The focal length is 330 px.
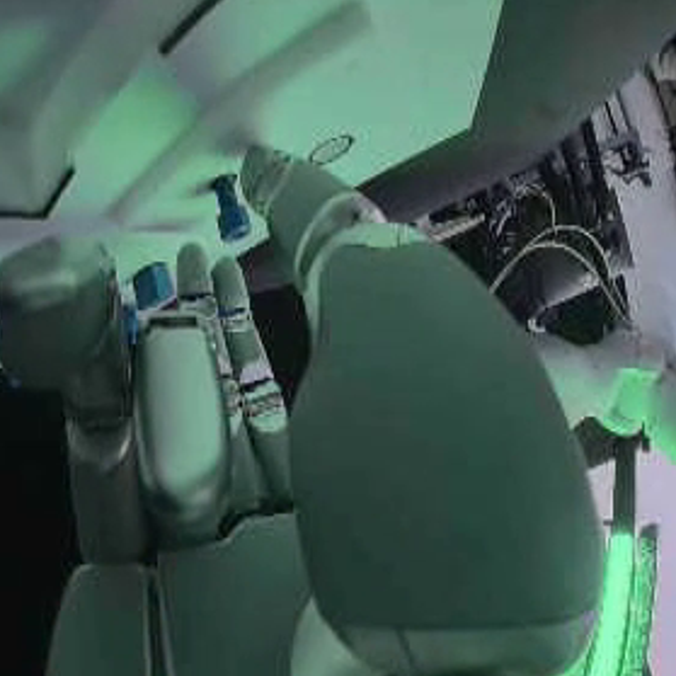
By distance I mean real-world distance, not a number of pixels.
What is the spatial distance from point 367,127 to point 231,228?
80 mm

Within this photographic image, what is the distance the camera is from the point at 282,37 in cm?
7.2

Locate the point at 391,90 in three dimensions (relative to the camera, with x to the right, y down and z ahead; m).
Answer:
(0.024, -0.085, 0.124)

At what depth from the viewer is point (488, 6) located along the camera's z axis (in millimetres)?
89

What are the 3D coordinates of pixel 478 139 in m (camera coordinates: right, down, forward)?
(0.124, -0.137, 0.248)

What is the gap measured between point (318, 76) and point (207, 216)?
0.282 feet

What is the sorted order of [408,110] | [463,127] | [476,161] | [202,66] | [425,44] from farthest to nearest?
[476,161], [463,127], [408,110], [425,44], [202,66]

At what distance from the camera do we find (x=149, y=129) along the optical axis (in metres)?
0.077

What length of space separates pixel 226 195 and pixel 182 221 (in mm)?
39

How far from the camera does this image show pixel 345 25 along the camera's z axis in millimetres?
76

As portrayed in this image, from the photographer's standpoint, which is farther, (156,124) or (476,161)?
(476,161)

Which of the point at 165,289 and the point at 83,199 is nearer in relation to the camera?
the point at 83,199

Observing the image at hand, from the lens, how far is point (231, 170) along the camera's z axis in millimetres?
118

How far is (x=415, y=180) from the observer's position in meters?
0.305

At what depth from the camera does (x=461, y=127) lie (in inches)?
8.00

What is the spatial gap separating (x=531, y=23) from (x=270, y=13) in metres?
0.123

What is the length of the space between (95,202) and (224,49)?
7.0 cm

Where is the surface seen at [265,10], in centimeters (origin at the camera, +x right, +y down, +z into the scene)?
(-1.7, -6.3, 6.2)

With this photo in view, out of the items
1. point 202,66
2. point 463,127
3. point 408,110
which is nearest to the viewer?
point 202,66

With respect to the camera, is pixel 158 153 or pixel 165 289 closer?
pixel 158 153

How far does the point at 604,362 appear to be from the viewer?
1.165 ft

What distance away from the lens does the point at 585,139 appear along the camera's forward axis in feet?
1.464

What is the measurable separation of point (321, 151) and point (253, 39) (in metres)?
0.075
